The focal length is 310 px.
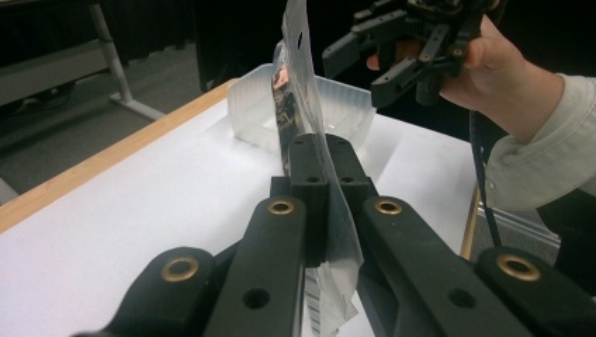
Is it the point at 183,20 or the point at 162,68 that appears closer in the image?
the point at 162,68

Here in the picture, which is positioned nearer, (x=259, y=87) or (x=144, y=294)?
(x=144, y=294)

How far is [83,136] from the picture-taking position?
5.331 feet

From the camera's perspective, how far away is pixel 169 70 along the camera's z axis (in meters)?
2.255

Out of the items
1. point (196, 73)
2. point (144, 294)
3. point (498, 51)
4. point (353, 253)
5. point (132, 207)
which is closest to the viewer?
point (144, 294)

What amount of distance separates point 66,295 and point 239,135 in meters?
0.327

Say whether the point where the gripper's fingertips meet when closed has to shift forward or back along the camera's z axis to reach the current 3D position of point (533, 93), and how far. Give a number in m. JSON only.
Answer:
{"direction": "forward", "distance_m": 0.168}

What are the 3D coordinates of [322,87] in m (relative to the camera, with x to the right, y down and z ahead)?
(0.044, -0.146, 0.549)

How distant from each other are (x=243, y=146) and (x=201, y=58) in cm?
115.4

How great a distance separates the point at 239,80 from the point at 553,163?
0.442 metres

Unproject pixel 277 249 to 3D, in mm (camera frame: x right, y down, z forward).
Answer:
(-4, 17, 63)

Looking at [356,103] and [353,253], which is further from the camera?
[356,103]

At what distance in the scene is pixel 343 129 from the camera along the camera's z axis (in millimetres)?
504

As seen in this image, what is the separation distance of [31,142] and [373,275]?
204.2 cm

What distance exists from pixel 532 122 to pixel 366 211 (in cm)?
30.2

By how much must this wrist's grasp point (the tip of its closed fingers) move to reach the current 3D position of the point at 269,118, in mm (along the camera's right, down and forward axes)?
(-60, -91, 478)

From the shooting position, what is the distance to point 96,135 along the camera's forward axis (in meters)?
1.639

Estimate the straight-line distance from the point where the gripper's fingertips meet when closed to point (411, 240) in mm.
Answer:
51

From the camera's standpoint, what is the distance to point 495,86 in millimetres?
278

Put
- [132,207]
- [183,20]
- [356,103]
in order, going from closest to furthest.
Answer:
[132,207]
[356,103]
[183,20]

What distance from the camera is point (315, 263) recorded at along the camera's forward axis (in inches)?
3.68

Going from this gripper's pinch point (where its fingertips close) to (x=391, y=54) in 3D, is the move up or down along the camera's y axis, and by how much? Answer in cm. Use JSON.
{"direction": "up", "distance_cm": 10.7}

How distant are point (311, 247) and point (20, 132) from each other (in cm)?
214.8

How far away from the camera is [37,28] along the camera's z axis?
1.684m

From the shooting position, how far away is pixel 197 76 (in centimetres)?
217.3

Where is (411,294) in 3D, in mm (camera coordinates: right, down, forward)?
(20, 22, 54)

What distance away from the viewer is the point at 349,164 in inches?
3.85
